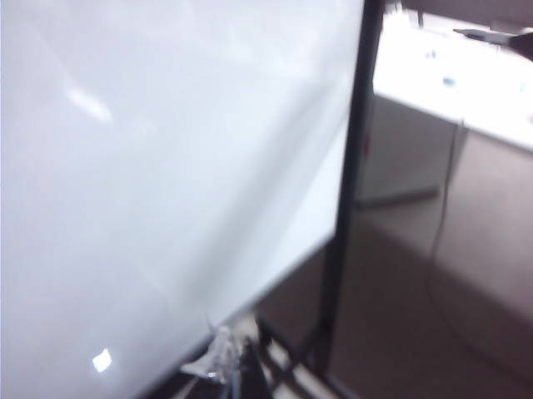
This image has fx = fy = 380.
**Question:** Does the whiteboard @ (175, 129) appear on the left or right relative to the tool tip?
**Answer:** Left.

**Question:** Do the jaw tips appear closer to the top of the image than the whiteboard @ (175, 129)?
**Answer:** No.

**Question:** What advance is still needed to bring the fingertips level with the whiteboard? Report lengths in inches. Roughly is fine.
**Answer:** About 12 inches.

